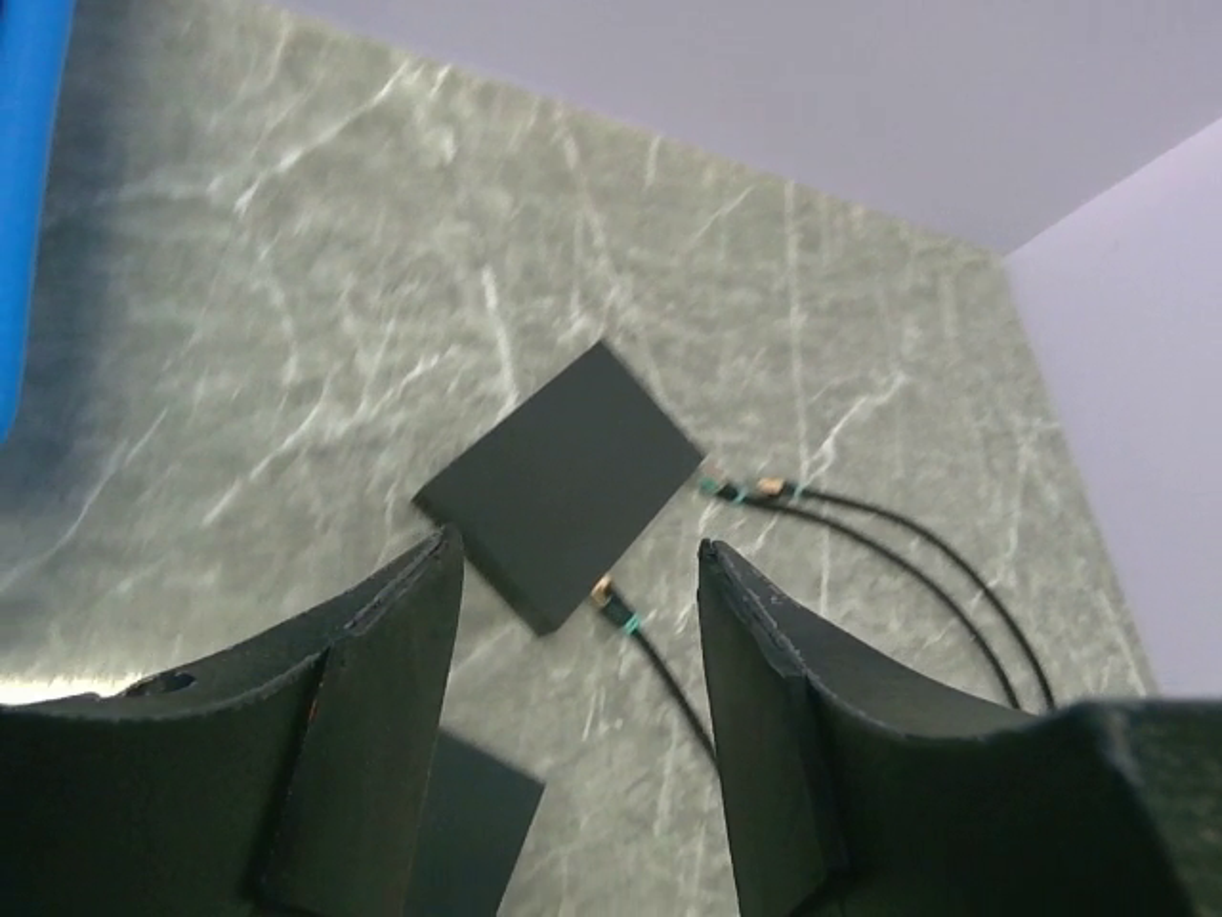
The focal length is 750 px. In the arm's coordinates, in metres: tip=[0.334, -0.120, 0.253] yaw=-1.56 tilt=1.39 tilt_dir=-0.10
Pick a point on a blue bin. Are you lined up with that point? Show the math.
Blue bin: pixel (31, 48)
Spot straight below the gripper: (326, 714)
Gap right in the picture: about -0.157 m
Gap up in the picture: about 0.185 m
Picture right, in the arm's axes = (cos(yaw), sin(yaw)) = (cos(-1.56), sin(-1.56)) = (0.011, -1.000)
Picture up, in the arm's axes = (-sin(yaw), cos(yaw)) = (1.000, 0.011)
Move = gap right * picture right + gap up * picture up = -0.157 * (0.011, -1.000) + 0.185 * (1.000, 0.011) = (0.183, 0.159) m
New position = tip + move = (0.334, -0.120) + (0.183, 0.159) = (0.517, 0.039) m
Length of the move = sqrt(0.183^2 + 0.159^2) = 0.242 m
Lined up (within 0.02 m)? 0.242 >= 0.02, so no
